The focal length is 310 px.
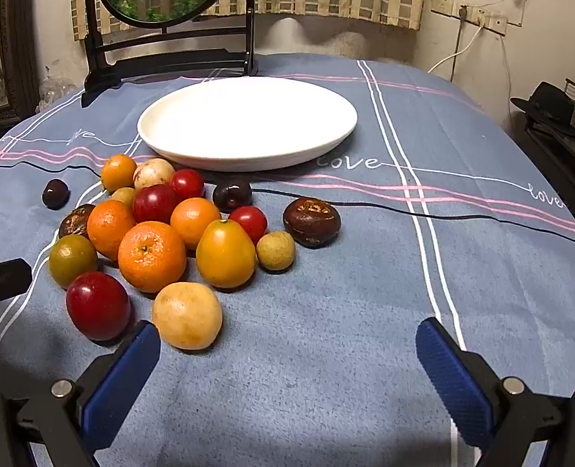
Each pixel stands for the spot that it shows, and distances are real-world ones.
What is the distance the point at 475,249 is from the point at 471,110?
37.7 centimetres

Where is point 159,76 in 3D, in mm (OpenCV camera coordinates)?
(-276, -339, 560)

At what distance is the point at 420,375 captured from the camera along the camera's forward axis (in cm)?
14.8

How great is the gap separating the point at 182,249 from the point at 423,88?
1.703 ft

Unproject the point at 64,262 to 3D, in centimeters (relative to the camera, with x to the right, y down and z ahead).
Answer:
(-14.9, 1.9, 16.6)

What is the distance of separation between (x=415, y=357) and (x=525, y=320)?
0.318 ft

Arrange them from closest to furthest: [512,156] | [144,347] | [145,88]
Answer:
1. [144,347]
2. [512,156]
3. [145,88]

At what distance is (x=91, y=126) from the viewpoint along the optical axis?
389 millimetres

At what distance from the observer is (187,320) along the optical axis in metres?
0.15

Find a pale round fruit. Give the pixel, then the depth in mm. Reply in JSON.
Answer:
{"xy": [187, 315], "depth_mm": 147}

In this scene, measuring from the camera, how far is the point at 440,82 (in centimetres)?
55.7

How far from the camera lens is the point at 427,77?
22.25 inches

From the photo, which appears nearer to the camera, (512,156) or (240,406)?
(240,406)

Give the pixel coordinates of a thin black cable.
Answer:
(443,217)

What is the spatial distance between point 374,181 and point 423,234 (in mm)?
74

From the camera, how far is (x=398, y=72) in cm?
55.9

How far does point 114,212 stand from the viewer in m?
0.19

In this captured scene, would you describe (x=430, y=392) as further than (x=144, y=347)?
Yes

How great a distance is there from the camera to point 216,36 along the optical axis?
1027 millimetres
